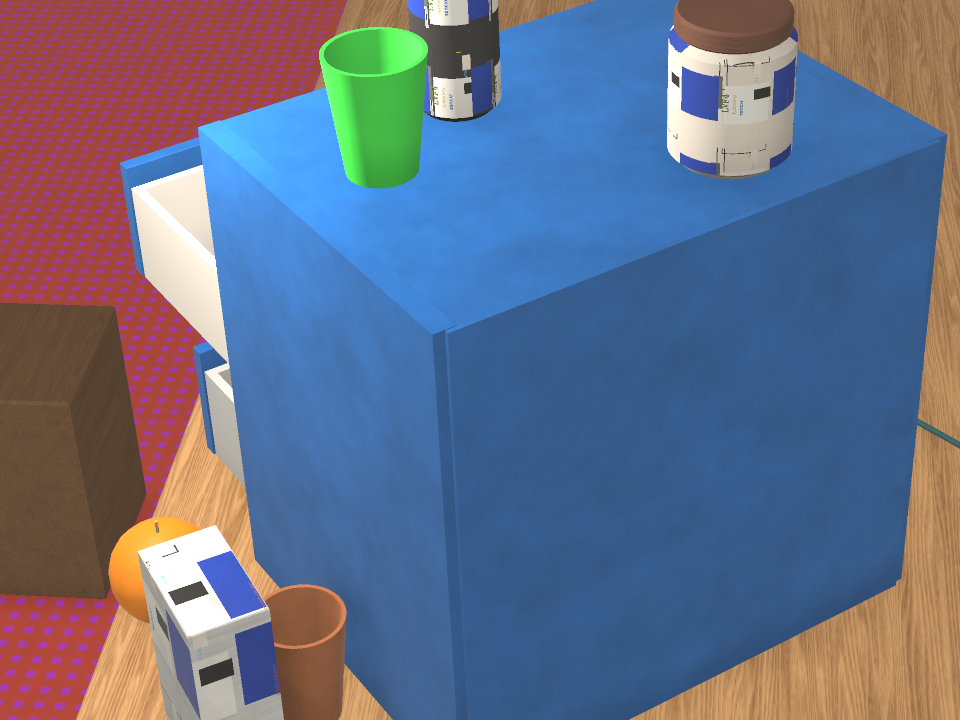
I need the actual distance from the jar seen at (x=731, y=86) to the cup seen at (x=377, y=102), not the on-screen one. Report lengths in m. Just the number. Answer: 0.22
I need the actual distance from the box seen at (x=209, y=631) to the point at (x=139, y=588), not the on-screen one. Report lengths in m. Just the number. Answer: 0.21
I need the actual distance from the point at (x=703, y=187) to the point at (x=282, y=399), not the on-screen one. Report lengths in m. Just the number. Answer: 0.34
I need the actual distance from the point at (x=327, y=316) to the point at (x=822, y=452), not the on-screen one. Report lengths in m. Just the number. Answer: 0.37
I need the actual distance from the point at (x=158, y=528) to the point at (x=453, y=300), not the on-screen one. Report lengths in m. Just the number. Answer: 0.42
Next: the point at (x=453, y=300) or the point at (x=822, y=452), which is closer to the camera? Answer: point at (x=453, y=300)
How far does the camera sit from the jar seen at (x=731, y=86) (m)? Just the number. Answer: 1.29
